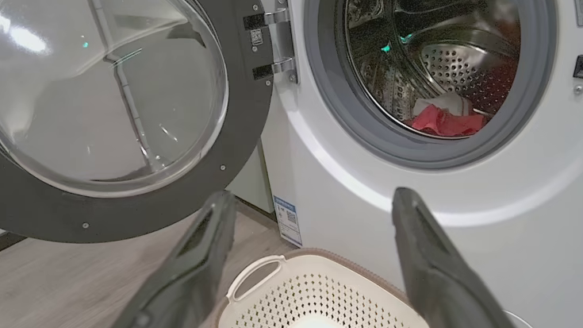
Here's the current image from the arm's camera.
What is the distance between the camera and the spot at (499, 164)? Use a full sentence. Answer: The distance from the camera to the spot at (499, 164) is 0.45 m.
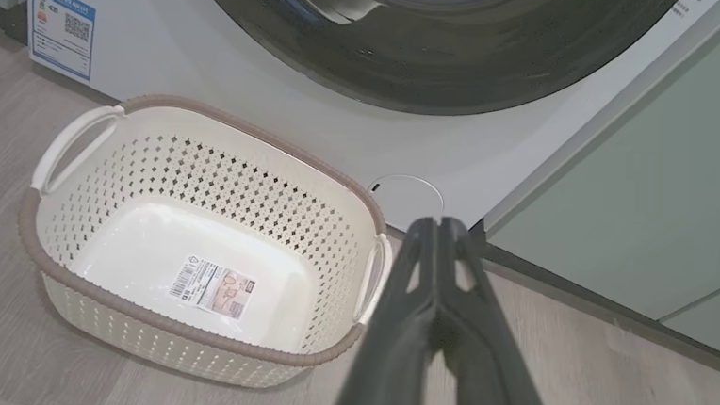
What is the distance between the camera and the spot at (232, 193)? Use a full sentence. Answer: The distance from the camera to the spot at (232, 193) is 0.60 m.
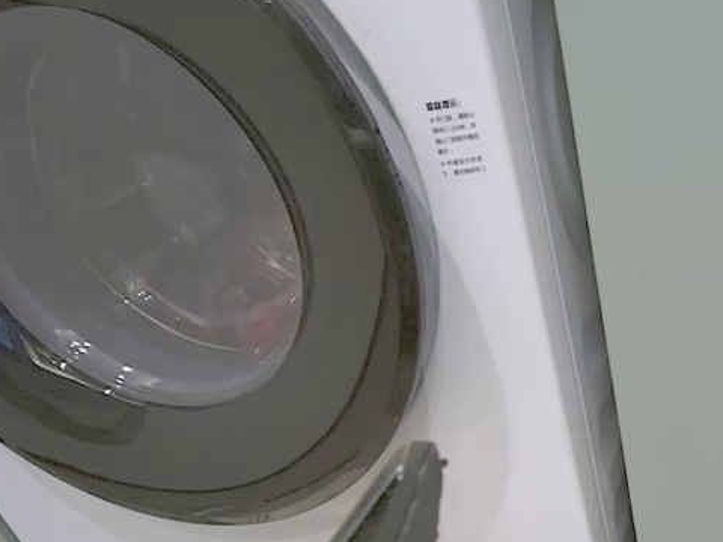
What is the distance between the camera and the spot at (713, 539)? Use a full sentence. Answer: The distance from the camera to the spot at (713, 539) is 0.54 m.
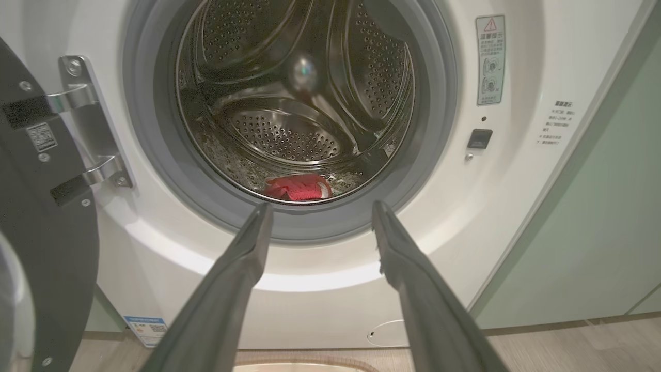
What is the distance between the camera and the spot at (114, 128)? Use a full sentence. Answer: The distance from the camera to the spot at (114, 128) is 0.25 m.
